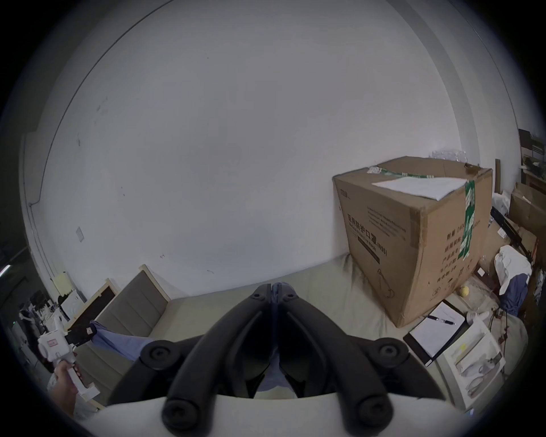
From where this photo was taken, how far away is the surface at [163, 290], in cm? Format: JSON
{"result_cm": 111.1}
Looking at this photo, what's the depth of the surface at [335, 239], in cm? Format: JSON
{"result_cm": 94.2}
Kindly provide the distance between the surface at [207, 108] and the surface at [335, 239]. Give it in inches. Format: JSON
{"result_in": 42.0}
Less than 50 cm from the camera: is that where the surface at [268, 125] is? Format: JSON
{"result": false}
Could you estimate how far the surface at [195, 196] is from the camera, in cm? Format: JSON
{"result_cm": 86.2}
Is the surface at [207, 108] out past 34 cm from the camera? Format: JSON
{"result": true}
